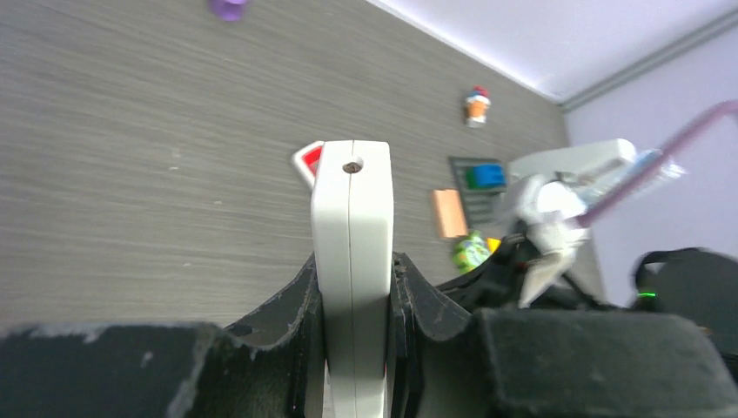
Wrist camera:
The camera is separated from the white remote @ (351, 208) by eighty-seven millimetres.
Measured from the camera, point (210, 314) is three hundred sixty-six millimetres away.
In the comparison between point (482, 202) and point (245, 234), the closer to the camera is point (245, 234).
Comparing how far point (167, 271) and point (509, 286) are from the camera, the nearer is point (509, 286).
